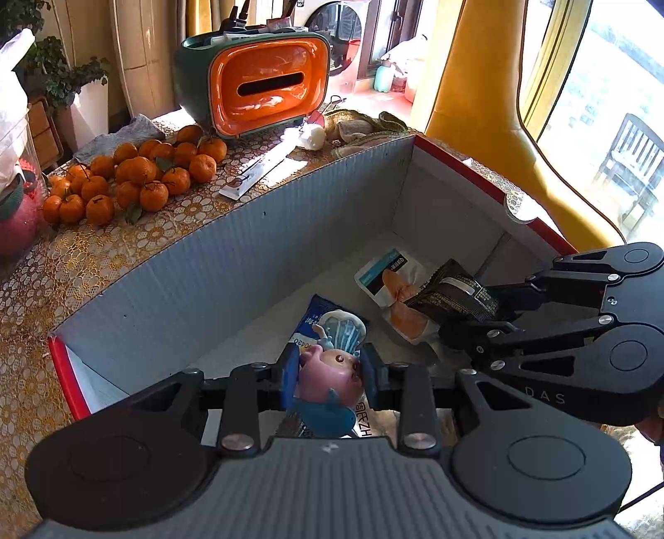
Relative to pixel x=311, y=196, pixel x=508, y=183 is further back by 22.1 cm.
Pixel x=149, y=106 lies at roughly 114.2 cm from the camera.
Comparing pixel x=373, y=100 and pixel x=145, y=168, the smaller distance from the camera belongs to pixel x=145, y=168.
